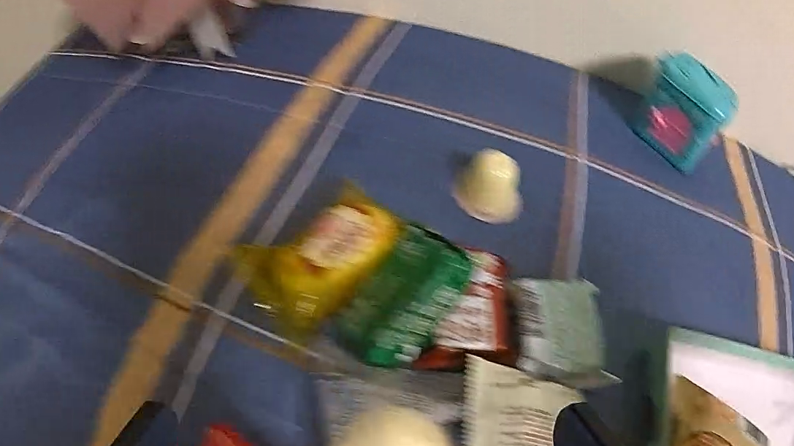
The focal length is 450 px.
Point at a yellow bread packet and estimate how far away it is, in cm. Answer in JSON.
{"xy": [306, 279], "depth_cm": 23.1}
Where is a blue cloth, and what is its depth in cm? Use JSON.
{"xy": [107, 160], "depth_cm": 33.2}
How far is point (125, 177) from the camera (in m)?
0.322
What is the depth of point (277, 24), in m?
0.439
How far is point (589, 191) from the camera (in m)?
0.320
